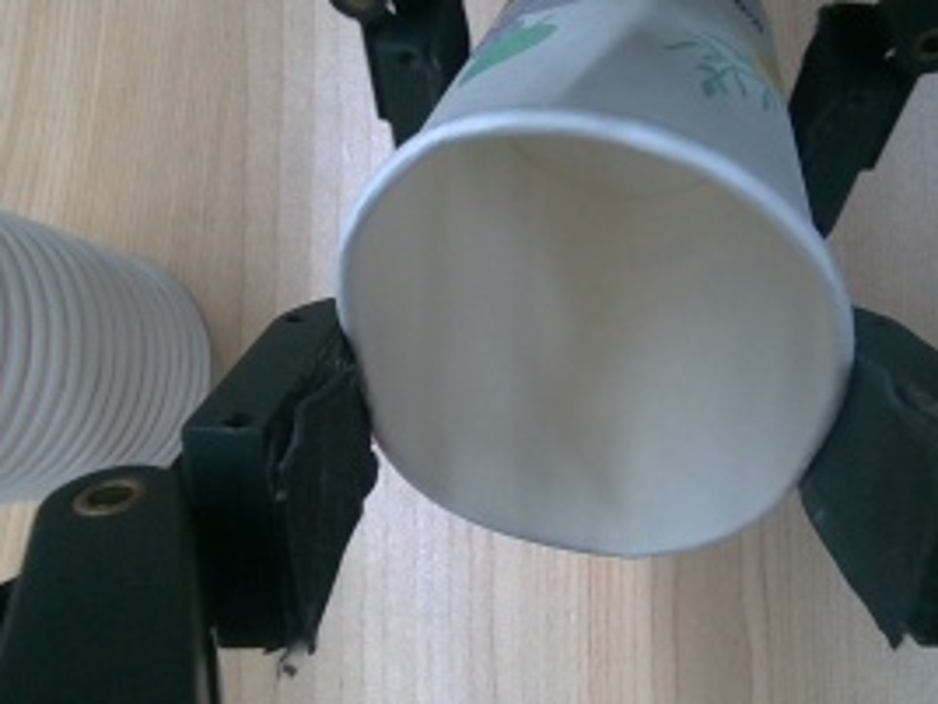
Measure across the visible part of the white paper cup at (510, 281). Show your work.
Real span ≈ 5.2 cm
Endpoints: (349, 328), (803, 197)
Apparent span = sqrt((803 - 349)^2 + (328 - 197)^2) = 473 px
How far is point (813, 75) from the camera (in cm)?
11.5
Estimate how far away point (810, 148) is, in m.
0.117
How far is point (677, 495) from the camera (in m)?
0.098
